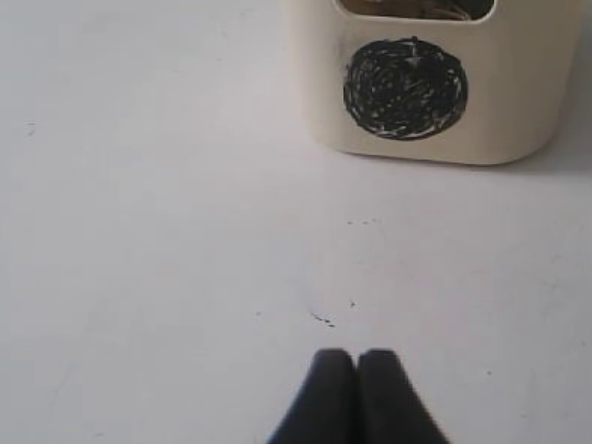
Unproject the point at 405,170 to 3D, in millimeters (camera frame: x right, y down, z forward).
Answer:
(63, -29, 419)

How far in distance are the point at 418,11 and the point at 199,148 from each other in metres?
0.16

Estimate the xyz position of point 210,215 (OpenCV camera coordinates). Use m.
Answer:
(-0.046, -0.003, 0.402)

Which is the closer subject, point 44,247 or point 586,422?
point 586,422

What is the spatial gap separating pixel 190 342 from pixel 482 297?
134 mm

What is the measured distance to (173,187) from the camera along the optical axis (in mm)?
425

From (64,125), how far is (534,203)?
0.975 feet

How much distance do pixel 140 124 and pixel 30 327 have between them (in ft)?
0.57

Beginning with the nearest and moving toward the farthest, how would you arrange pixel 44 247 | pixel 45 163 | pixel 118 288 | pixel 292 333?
1. pixel 292 333
2. pixel 118 288
3. pixel 44 247
4. pixel 45 163

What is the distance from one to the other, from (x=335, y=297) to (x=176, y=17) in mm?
352

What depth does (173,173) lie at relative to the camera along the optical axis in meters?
0.44

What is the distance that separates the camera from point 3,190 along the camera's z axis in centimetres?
43.7

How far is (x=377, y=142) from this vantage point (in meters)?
0.42

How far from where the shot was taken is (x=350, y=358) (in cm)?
11.1

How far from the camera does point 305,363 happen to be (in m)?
0.32

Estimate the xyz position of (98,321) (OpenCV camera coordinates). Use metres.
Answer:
(-0.090, 0.045, 0.348)

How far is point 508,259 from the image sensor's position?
35.5cm

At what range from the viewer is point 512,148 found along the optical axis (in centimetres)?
40.2

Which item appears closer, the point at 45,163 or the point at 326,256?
the point at 326,256

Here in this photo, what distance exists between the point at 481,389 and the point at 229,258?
0.14m

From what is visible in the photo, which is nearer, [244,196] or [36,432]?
[36,432]

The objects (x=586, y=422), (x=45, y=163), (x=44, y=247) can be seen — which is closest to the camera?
(x=586, y=422)

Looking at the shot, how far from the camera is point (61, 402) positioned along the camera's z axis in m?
0.31
